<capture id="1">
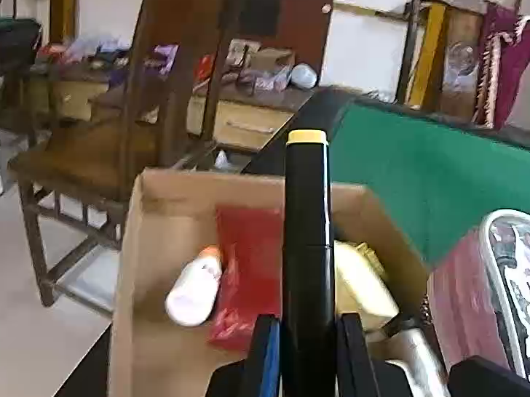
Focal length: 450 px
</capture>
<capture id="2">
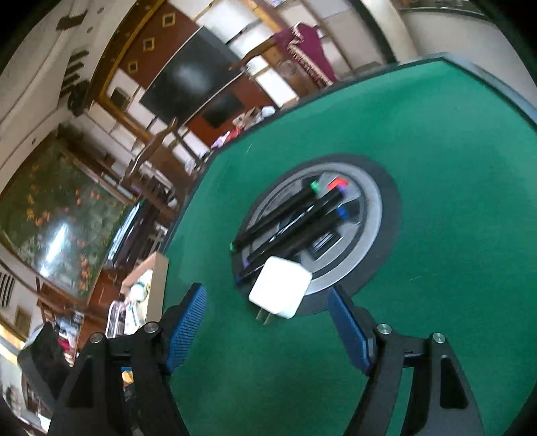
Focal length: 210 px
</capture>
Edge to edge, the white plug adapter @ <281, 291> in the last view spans 4.5 cm.
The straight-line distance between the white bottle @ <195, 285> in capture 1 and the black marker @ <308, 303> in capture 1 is 15.9 cm.
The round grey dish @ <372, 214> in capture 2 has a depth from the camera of 18.3 cm.
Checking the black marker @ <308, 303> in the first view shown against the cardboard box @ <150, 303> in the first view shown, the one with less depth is the black marker.
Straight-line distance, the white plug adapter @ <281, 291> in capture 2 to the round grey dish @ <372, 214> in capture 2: 11.5 cm.
